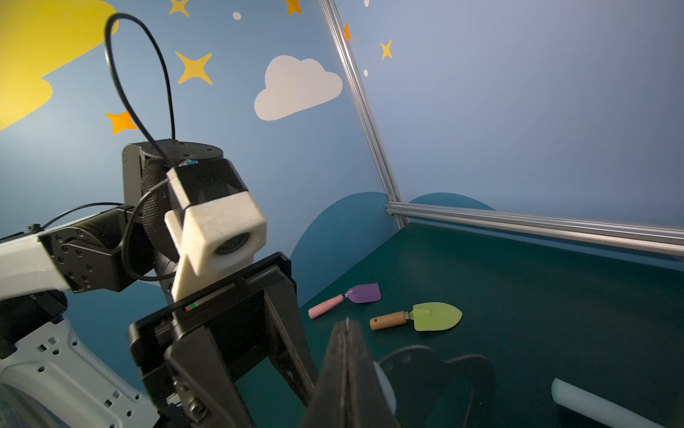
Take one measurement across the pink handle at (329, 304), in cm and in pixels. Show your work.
Actual size ≈ 10.3 cm
Endpoints: (308, 315), (343, 297)
Apparent size = √((343 − 308)² + (315 − 297)²) = 39 px
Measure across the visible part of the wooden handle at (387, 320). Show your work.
Actual size ≈ 8.0 cm
Endpoints: (370, 325), (406, 316)
Apparent size = √((406 − 370)² + (325 − 316)²) = 37 px
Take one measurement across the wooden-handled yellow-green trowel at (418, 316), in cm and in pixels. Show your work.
Actual size ≈ 16.5 cm
Endpoints: (379, 316), (461, 316)
Apparent size = 461 − 379 = 82 px
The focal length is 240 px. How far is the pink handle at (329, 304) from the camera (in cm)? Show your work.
Depth = focal length × actual size / apparent size = 240 × 10.3 / 39 = 63.4 cm
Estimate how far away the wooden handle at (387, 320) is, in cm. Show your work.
Depth = focal length × actual size / apparent size = 240 × 8.0 / 37 = 51.9 cm
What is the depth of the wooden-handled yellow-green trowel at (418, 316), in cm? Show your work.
Depth = focal length × actual size / apparent size = 240 × 16.5 / 82 = 48.3 cm
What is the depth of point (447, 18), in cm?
53.2
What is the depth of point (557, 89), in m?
0.434
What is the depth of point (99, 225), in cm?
19.4
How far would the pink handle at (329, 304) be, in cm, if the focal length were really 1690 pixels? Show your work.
Depth = focal length × actual size / apparent size = 1690 × 10.3 / 39 = 446.3 cm
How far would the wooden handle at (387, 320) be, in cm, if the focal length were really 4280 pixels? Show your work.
Depth = focal length × actual size / apparent size = 4280 × 8.0 / 37 = 925.4 cm
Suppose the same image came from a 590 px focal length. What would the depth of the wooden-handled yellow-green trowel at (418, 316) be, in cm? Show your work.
Depth = focal length × actual size / apparent size = 590 × 16.5 / 82 = 118.7 cm
